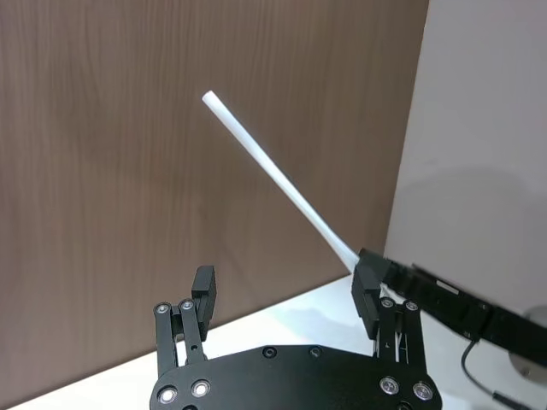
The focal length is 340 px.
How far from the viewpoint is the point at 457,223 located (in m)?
0.588

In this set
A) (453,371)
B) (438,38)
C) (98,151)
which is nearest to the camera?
(98,151)

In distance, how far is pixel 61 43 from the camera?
0.892 ft

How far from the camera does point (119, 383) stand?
1.209 ft

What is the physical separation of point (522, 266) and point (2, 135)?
65.4 cm

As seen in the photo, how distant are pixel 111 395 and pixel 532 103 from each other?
2.135 ft

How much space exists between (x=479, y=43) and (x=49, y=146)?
23.64 inches

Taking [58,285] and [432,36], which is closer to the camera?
[58,285]

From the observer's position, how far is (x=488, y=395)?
1.410 feet

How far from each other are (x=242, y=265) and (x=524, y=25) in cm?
51.8

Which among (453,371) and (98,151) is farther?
(453,371)

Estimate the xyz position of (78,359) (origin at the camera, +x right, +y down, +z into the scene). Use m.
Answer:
(-0.208, 0.169, 0.353)

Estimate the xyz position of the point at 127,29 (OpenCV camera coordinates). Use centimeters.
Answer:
(-13.2, -15.3, 30.0)

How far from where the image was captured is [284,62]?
1.428 feet

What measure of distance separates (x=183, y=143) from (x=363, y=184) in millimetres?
365

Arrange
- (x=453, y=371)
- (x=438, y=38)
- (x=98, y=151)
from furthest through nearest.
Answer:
1. (x=438, y=38)
2. (x=453, y=371)
3. (x=98, y=151)

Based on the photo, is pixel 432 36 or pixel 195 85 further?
pixel 432 36

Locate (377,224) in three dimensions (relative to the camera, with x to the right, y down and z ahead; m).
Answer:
(0.212, 0.050, 0.696)

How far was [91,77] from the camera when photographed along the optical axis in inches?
11.57

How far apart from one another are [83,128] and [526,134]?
22.51 inches

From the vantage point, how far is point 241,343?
18.07 inches

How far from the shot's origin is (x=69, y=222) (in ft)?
1.063

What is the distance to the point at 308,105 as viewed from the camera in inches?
19.19
